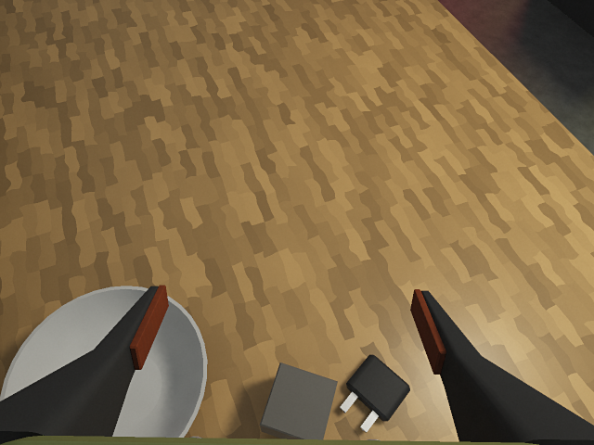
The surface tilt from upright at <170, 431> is 38°.
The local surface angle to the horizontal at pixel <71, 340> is 53°.
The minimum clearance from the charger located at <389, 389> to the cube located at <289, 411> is 1 centimeter.
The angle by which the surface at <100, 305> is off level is 64°.
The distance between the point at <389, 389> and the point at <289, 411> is 9 centimeters.
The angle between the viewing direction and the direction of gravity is 32°.
